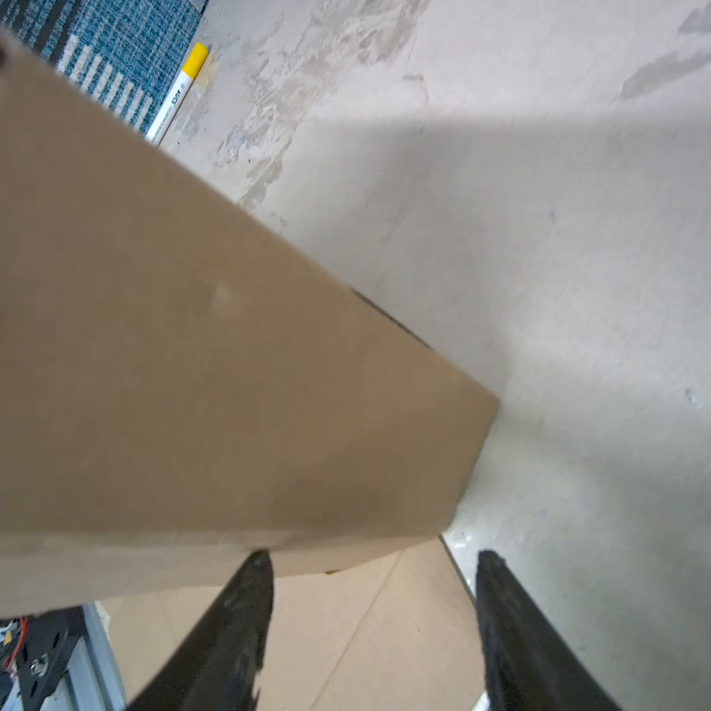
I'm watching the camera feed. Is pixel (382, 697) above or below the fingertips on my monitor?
below
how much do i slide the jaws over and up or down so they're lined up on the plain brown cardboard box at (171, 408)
left 3.4 centimeters / up 5.0 centimeters
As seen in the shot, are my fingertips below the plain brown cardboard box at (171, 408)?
yes
